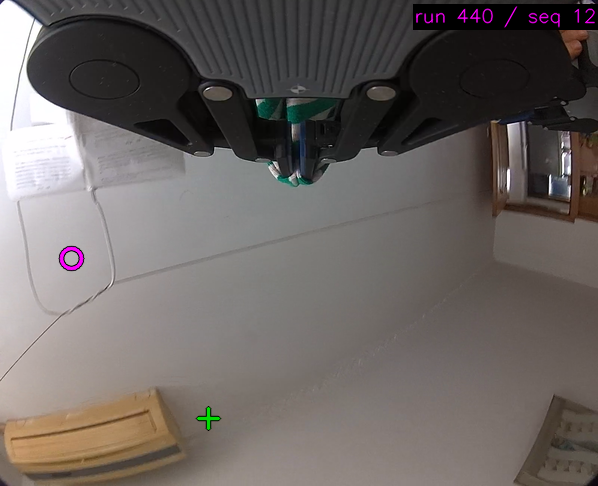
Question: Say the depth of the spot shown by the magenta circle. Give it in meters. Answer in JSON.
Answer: {"result_m": 0.54}

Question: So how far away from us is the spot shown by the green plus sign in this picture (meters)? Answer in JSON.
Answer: {"result_m": 0.79}

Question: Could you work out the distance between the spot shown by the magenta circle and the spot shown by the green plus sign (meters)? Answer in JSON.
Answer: {"result_m": 0.68}

